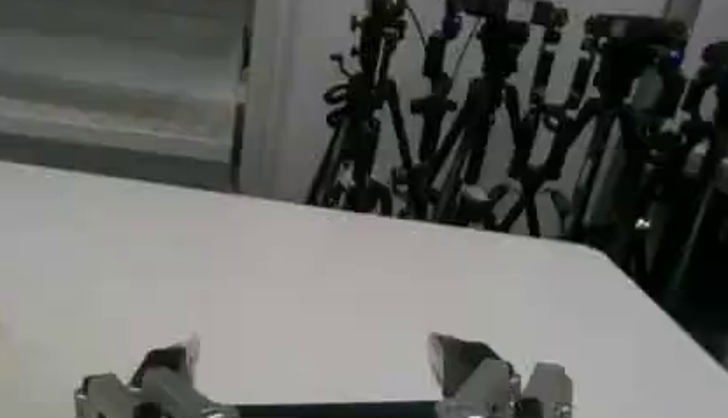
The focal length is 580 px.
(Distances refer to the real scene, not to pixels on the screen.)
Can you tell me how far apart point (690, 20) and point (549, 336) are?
1.51 metres

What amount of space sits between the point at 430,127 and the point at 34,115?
32.46 inches

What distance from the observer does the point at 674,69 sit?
1192 mm

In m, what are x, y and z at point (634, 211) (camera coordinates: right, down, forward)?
(0.562, 0.007, 1.277)

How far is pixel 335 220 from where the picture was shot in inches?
26.68

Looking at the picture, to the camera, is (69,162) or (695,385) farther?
(69,162)

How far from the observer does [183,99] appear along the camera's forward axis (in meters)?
1.44

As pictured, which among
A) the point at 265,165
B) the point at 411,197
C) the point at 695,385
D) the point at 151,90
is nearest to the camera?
the point at 695,385

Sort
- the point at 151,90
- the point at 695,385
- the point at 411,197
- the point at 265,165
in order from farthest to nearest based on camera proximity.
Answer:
the point at 265,165
the point at 151,90
the point at 411,197
the point at 695,385

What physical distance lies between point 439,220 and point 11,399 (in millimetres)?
1054

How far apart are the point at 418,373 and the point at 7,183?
0.50 m

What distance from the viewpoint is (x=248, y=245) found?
0.57 meters

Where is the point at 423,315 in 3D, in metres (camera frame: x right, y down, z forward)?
(0.049, 0.090, 0.498)

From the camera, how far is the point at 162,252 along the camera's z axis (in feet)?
1.71

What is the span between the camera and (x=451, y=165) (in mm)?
1323

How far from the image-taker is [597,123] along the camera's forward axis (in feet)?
4.43

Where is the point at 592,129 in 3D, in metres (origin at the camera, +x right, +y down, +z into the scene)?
(0.547, -0.191, 1.474)

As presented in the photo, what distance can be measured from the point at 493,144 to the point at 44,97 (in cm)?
105.2

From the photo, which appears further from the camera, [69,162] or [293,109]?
[293,109]

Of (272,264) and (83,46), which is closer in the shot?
(272,264)

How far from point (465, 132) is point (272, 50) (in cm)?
57.9

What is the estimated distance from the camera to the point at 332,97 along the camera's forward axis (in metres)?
1.38

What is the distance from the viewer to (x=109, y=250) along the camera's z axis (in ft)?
1.66
